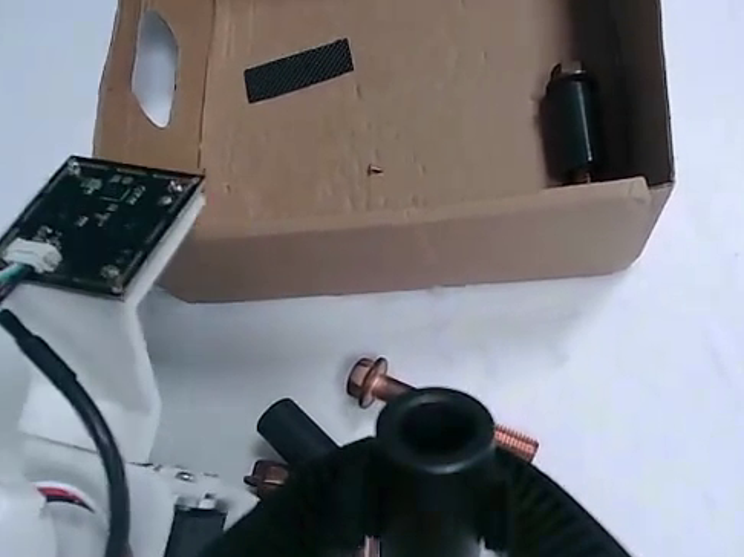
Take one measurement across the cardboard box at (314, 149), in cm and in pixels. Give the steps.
Actual span: about 19.9 cm
Endpoints: (95, 149), (669, 149)
Apparent span = 669 - 95 = 574 px
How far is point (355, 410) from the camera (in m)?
0.272
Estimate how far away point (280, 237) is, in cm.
22.5
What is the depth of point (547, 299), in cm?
27.0
